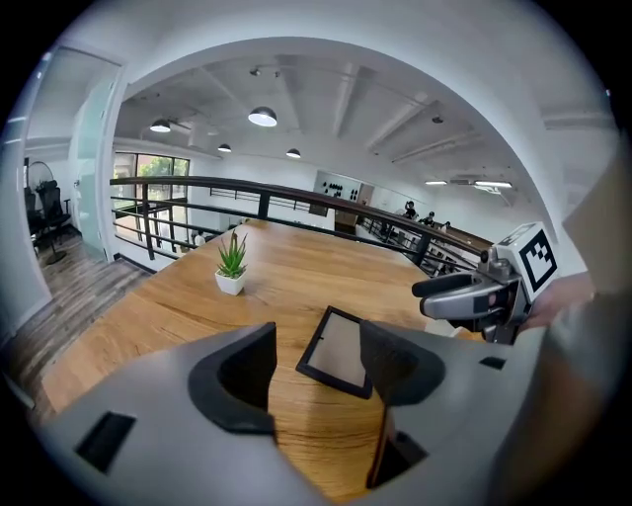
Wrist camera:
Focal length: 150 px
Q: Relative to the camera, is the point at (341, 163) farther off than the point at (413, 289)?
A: Yes
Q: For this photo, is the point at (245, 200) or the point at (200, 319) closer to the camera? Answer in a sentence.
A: Between the point at (245, 200) and the point at (200, 319), the lens is nearest to the point at (200, 319).
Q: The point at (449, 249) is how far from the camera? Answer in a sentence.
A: Seen from the camera, the point at (449, 249) lies at a depth of 81.8 in.
